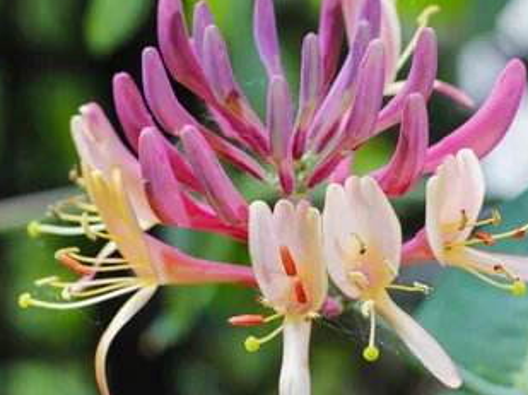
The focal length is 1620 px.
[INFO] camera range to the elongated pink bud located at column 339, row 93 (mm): 194
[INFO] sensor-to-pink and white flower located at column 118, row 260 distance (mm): 205
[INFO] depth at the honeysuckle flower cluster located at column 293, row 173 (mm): 194
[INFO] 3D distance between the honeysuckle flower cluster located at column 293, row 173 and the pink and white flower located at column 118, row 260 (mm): 27
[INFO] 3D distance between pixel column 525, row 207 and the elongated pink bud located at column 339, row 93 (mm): 41
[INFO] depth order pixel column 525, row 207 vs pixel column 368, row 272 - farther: pixel column 525, row 207
